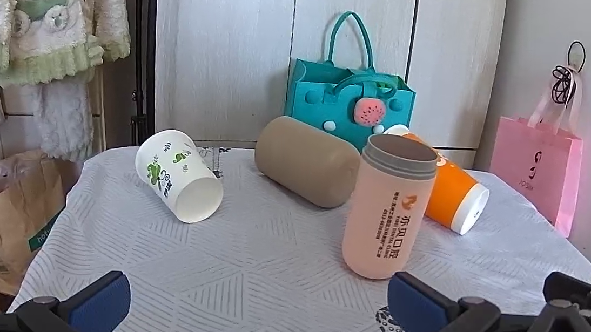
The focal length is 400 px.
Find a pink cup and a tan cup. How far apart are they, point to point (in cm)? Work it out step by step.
Pink cup: at (387, 208), depth ≈ 29.2 cm
Tan cup: at (306, 168), depth ≈ 41.6 cm
Difference in the image plane ≈ 5.7 cm
Depth difference = 41.6 − 29.2 = 12.4 cm
Total distance = √(difference in the image plane² + depth difference²) = √(5.7² + 12.4²) = 13.6 cm
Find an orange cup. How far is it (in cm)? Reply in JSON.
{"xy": [452, 187], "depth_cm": 39.7}
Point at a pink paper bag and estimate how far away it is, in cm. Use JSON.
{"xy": [539, 174], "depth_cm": 85.6}
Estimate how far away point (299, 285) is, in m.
0.319
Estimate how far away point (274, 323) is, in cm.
27.9
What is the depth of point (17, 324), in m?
0.082
